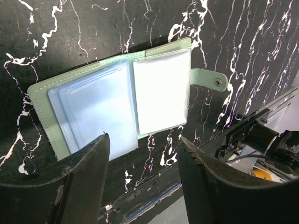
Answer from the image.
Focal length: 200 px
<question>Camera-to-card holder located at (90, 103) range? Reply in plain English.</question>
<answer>The card holder located at (90, 103) appears at a camera distance of 0.168 metres.</answer>
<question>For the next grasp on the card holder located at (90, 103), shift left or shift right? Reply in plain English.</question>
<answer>From the hand's current position, the card holder located at (90, 103) is to the left.</answer>
